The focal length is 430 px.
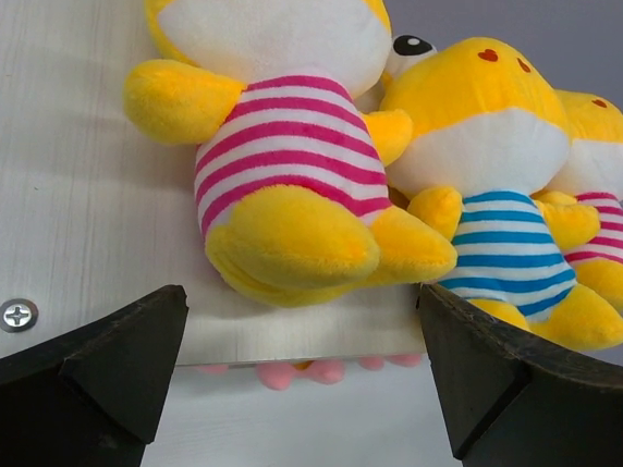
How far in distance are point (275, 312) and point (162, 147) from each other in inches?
3.55

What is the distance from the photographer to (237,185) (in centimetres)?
15.0

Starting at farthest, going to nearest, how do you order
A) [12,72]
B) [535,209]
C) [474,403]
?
[535,209] > [12,72] > [474,403]

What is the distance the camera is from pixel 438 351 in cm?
12.5

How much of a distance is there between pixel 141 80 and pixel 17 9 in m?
0.082

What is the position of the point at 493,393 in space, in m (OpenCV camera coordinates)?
(0.037, 0.033, 0.085)

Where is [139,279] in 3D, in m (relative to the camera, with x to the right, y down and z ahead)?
(-0.068, 0.018, 0.169)

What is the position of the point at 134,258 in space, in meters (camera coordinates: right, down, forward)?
(-0.070, 0.010, 0.170)

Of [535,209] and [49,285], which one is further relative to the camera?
[535,209]

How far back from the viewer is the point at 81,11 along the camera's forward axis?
18.8cm

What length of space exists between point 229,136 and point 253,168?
0.053ft

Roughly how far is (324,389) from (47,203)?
511 millimetres

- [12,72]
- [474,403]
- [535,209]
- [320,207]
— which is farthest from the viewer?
[535,209]

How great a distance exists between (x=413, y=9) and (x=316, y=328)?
0.407 meters

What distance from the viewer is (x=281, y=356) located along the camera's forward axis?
194 millimetres

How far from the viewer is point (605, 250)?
0.279 meters

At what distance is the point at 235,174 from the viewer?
151mm

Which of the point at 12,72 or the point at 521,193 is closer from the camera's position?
the point at 12,72

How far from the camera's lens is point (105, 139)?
178 mm

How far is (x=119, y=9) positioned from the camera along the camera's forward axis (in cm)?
19.9

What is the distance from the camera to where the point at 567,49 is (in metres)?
0.536

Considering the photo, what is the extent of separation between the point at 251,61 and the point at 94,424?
127 millimetres
